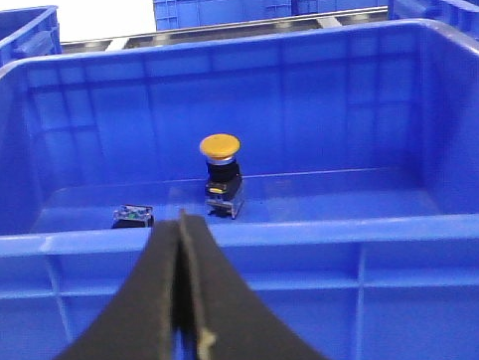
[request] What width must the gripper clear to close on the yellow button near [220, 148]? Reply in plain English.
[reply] The yellow button near [220, 148]: about 38 mm.
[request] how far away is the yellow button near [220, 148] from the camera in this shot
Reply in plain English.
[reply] Somewhere near 466 mm.
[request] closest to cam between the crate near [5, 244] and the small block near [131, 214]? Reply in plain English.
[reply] The crate.
